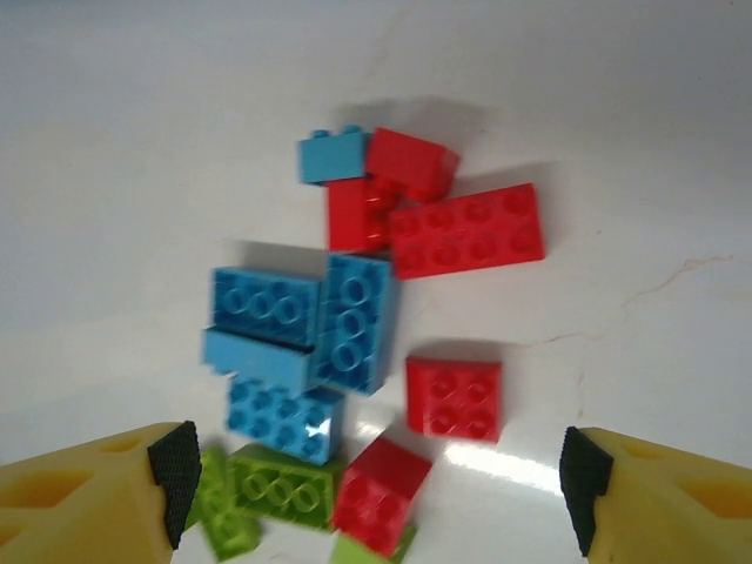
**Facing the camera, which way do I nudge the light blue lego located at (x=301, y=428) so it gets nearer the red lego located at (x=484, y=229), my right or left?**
left

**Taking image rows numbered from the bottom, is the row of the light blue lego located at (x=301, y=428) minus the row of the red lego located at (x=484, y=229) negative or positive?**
negative

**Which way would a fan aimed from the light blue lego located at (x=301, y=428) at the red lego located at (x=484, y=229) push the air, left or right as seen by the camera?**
right

